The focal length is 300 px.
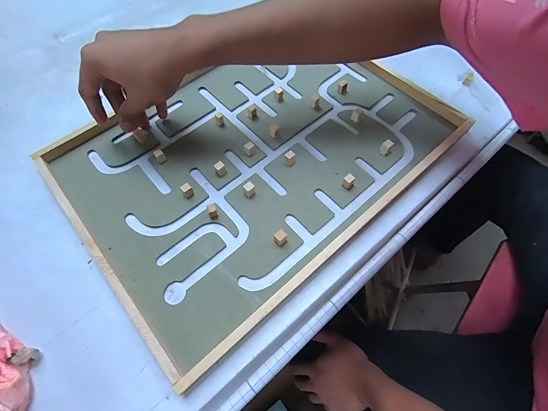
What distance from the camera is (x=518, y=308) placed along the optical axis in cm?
53.1

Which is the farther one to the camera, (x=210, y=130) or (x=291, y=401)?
(x=291, y=401)

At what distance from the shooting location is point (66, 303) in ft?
0.901

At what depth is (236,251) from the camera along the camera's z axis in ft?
0.970

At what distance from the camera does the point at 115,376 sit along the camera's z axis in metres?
0.251

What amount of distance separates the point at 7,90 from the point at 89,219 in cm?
25.3

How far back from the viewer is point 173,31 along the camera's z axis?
0.260 m

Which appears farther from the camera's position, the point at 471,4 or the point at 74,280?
the point at 74,280

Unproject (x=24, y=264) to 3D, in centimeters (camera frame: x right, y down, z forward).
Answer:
(-24.0, 5.6, 29.3)

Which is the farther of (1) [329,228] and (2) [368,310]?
(2) [368,310]

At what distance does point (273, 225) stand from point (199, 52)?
17.0 cm

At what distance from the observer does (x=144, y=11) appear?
483 millimetres

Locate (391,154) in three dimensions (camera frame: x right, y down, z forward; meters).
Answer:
(0.132, -0.057, 0.342)

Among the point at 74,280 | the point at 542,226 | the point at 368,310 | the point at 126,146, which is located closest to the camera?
the point at 74,280

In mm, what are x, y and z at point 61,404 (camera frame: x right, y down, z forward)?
(-170, 159, 244)

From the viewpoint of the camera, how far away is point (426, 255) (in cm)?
100.7

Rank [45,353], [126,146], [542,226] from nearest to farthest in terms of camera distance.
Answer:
[45,353]
[126,146]
[542,226]

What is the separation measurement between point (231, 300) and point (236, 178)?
12.9cm

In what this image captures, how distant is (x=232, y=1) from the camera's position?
493 millimetres

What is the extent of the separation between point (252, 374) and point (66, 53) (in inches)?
19.51

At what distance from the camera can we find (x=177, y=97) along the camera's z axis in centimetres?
39.6

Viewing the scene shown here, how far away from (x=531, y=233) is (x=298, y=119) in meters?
0.456

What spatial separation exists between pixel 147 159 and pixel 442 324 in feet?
3.445
